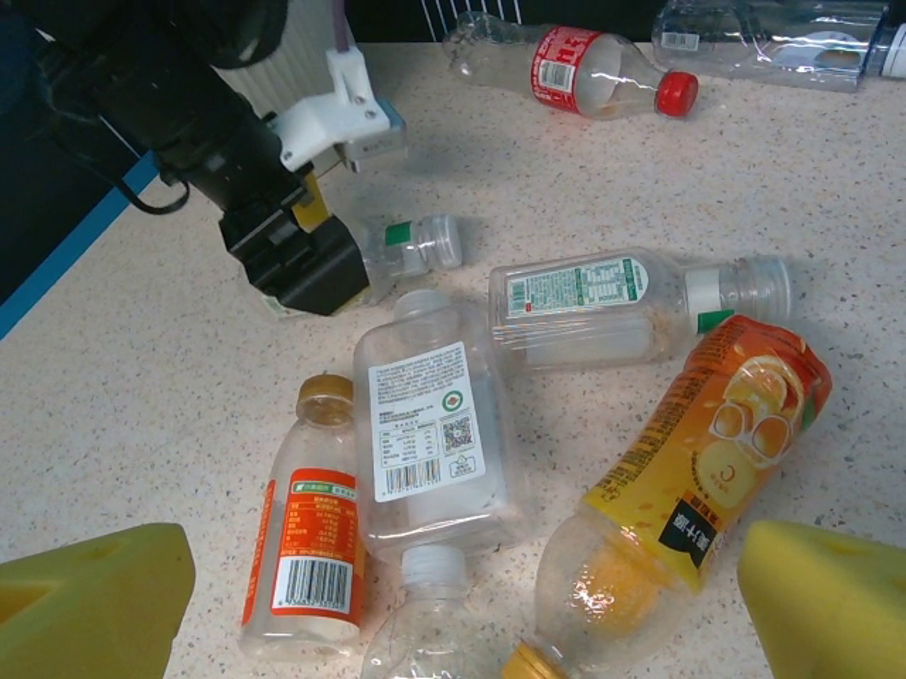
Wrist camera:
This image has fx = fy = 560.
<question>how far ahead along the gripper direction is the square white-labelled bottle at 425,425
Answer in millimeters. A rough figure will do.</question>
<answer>182 millimetres</answer>
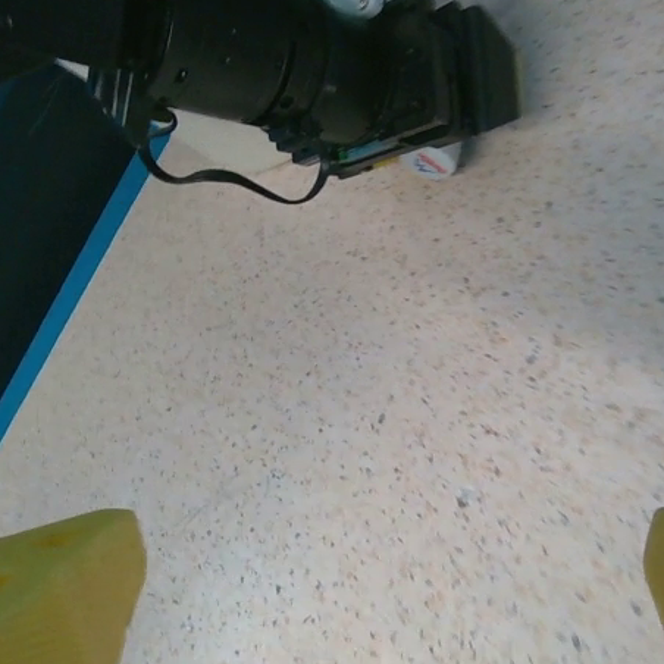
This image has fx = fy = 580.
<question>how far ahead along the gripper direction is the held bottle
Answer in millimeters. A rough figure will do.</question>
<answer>266 millimetres</answer>
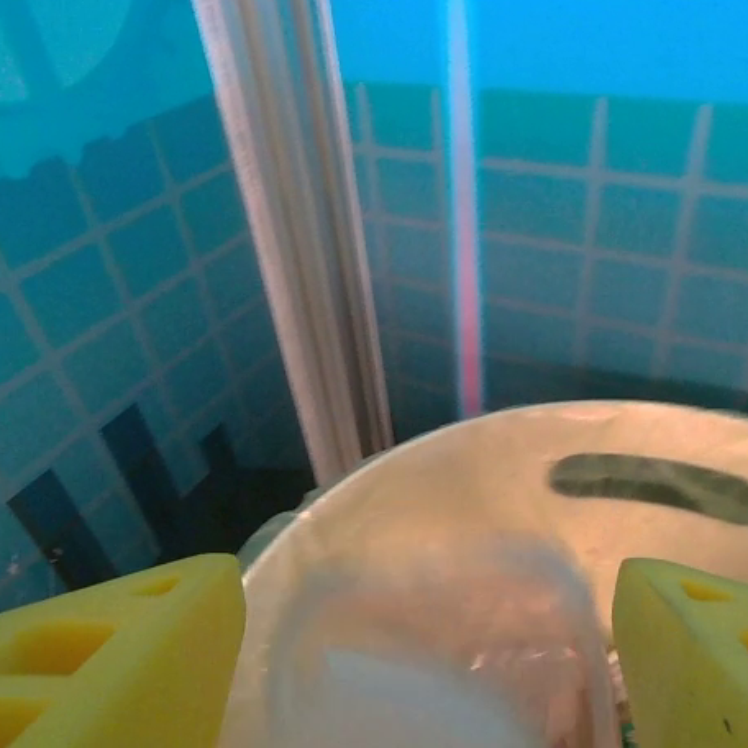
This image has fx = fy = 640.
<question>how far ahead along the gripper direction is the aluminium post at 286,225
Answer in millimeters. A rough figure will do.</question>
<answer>245 millimetres</answer>
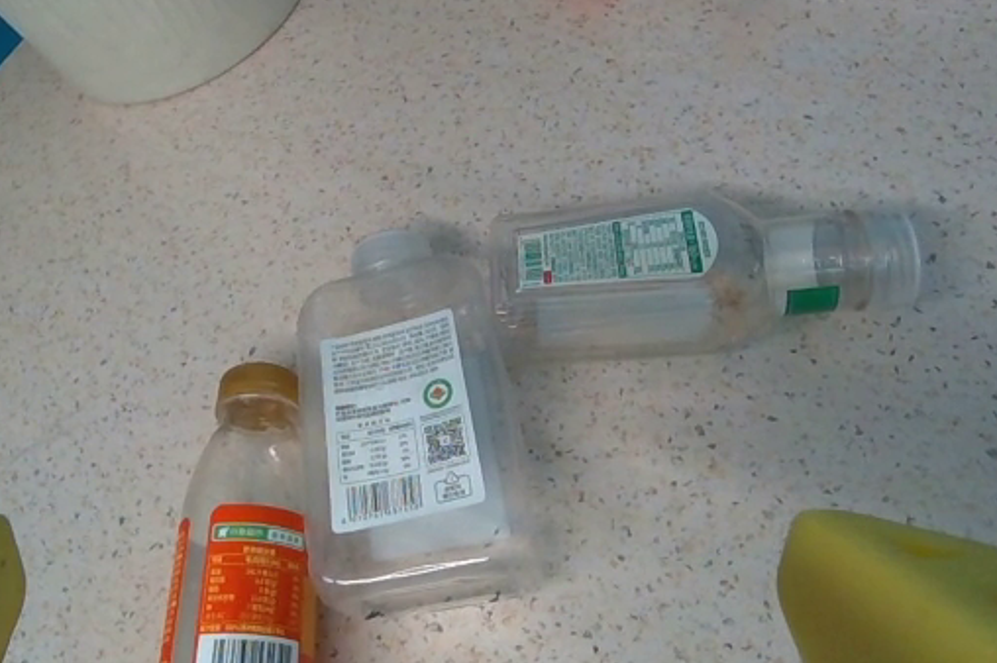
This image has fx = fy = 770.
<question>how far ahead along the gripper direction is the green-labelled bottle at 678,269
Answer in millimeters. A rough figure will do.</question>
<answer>195 millimetres</answer>
